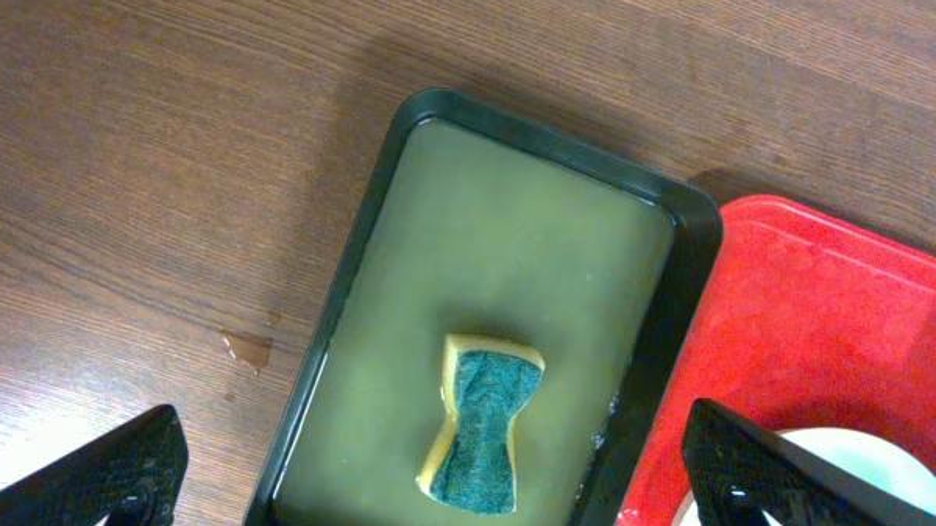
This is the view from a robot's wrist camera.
Q1. gripper to the sponge @ (493, 367): go left or go right?
A: left
B: right
A1. B

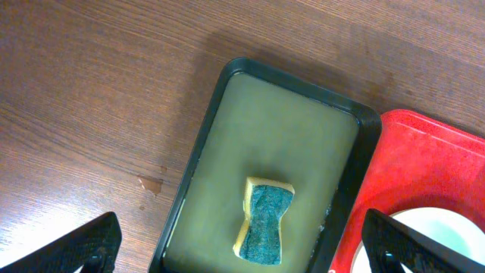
Q2. gripper to the sponge @ (268, 194): go left or go right?
A: right
B: left
A2. A

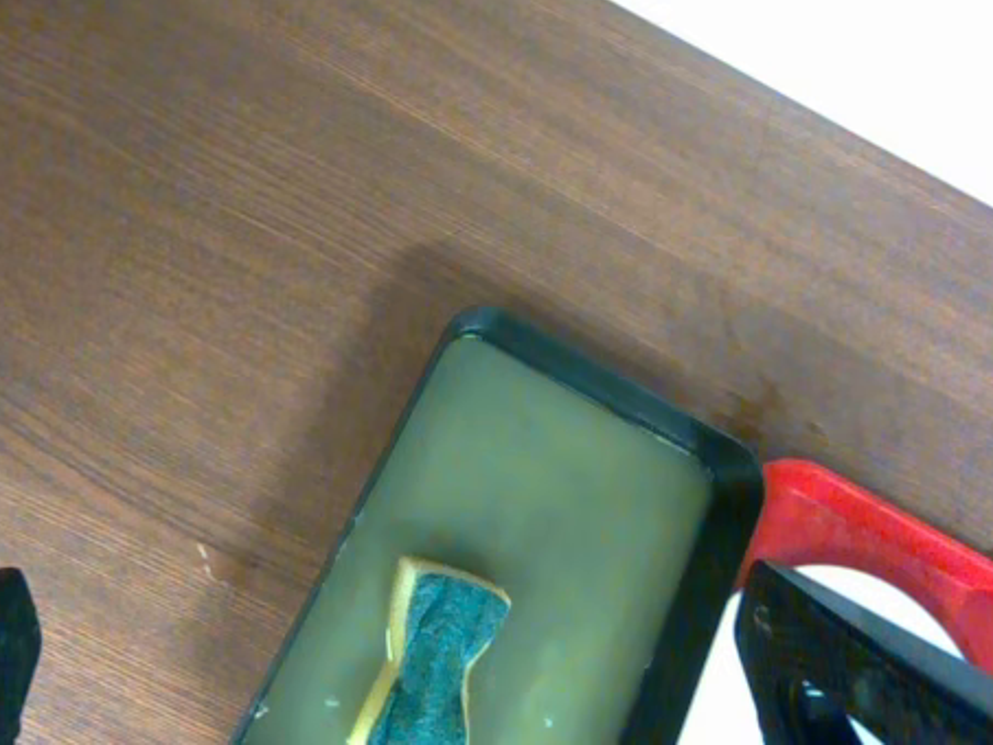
Q3. gripper to the sponge @ (450, 605): go left or go right?
A: right
B: left
A3. A

